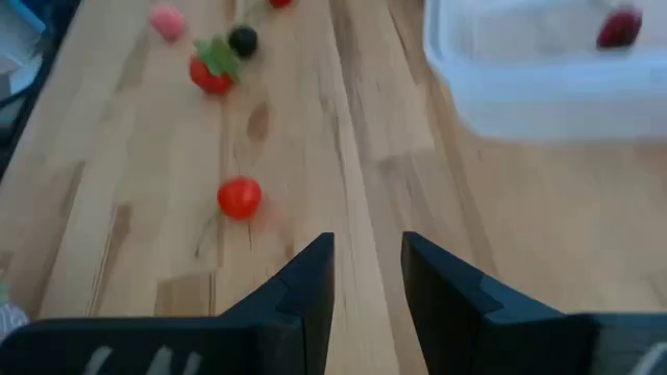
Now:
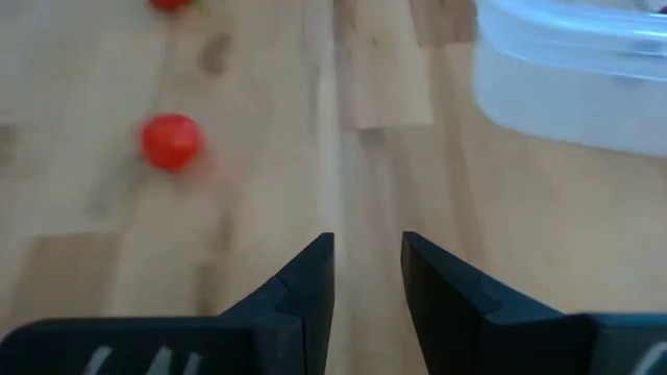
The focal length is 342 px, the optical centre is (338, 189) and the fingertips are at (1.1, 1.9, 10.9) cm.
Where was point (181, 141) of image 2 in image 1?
[247, 196]
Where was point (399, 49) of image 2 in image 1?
[399, 90]
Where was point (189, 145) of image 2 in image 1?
[253, 198]
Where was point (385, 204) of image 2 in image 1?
[404, 219]
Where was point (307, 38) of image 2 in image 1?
[325, 94]
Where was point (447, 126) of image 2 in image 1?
[446, 145]
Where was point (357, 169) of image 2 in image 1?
[379, 194]
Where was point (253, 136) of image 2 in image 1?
[297, 183]
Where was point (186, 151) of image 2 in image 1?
[251, 203]
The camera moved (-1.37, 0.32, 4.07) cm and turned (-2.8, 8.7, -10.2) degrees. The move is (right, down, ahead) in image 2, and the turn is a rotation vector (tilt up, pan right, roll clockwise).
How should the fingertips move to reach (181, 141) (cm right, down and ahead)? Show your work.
Same point in image 1: (247, 196)
Lens distortion: small
Without the rotation = (247, 196) rotated by (2.8, -8.7, 10.2) degrees = (190, 157)
Shift in y = 157 − 141 = 16 px
Pixels from centre = 157 − 189 = -32 px
Depth = (focal length × move down − pixels from centre × move ahead) ÷ shift = (342 × 0.32 − (-32) × 4.07) ÷ 16 = (109.44 − (-130.24)) ÷ 16 = 239.68 ÷ 16 = 15.0 cm
Right of the camera = (x − centre x) × depth ÷ focal length = (181 − 338) × 15.0 ÷ 342 = -6.9 cm
Down from the camera = (y − centre y) × depth ÷ focal length = (141 − 189) × 15.0 ÷ 342 = -2.1 cm
Offset = (right, down, depth) − fingertips = (-6.9, -2.1, 15.0) − (1.1, 1.9, 10.9) = (-8.0, -4.0, 4.1) cm
Would closing now pinch that exact spot? no
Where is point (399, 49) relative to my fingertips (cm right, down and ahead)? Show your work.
Same point in image 1: (399, 90)
Lens distortion: small
Without the rotation = (399, 90) rotated by (2.8, -8.7, 10.2) degrees = (365, 82)
Shift in x = 365 − 399 = -34 px
Pixels from centre = 365 − 338 = 27 px
Depth = (focal length × move right − pixels from centre × move ahead) ÷ shift = (342 × (-1.37) − 27 × 4.07) ÷ (-34) = (-468.54 − 109.89) ÷ (-34) = -578.43 ÷ (-34) = 17.0 cm
Right of the camera = (x − centre x) × depth ÷ focal length = (399 − 338) × 17.0 ÷ 342 = 3.0 cm
Down from the camera = (y − centre y) × depth ÷ focal length = (49 − 189) × 17.0 ÷ 342 = -7.0 cm
Offset = (right, down, depth) − fingertips = (3.0, -7.0, 17.0) − (1.1, 1.9, 10.9) = (1.9, -8.9, 6.1) cm
Would closing now pinch that exact spot? no
